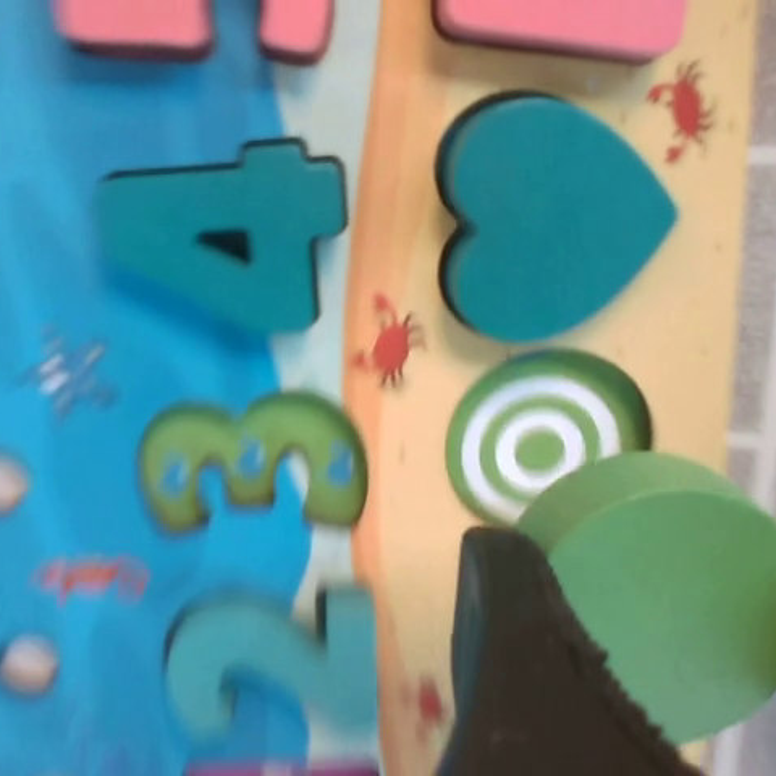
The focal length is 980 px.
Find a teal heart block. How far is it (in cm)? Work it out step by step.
Pixel: (563, 214)
Edge pixels: (444, 299), (612, 131)
Size in pixels = sqrt((612 - 444)**2 + (299 - 131)**2) = 238 px
Real size ~ 3.4 cm
Depth = focal length * real size / size in pixels = 980 * 3.4 / 238 = 14.0 cm
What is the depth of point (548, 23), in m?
0.135
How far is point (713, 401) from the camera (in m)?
0.162
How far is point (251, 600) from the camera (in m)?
0.173
